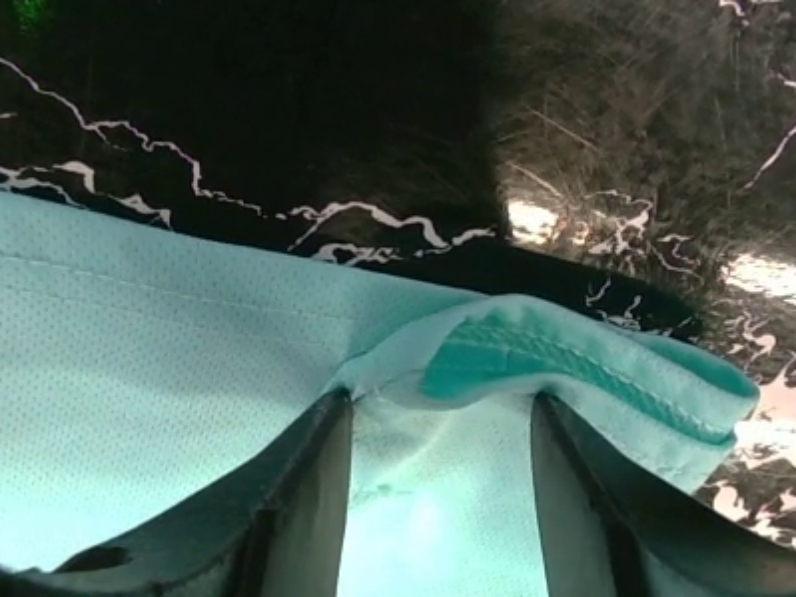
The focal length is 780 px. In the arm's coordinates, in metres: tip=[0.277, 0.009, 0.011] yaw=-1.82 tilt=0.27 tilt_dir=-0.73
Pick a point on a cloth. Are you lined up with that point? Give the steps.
Cloth: pixel (34, 370)
Spot straight below the gripper: (439, 415)
Gap right in the picture ≈ -0.070 m
Gap up in the picture ≈ 0.018 m
Picture right, in the arm's axes = (cos(yaw), sin(yaw)) = (cos(-1.82), sin(-1.82)) = (-0.247, -0.969)
Picture up, in the arm's axes = (-sin(yaw), cos(yaw)) = (0.969, -0.247)
Move = gap right * picture right + gap up * picture up = -0.070 * (-0.247, -0.969) + 0.018 * (0.969, -0.247) = (0.035, 0.063) m
New position = tip + move = (0.277, 0.009) + (0.035, 0.063) = (0.312, 0.072) m
Distance to move = sqrt(0.035^2 + 0.063^2) = 0.072 m
Lined up (within 0.02 m)? 0.072 >= 0.02, so no
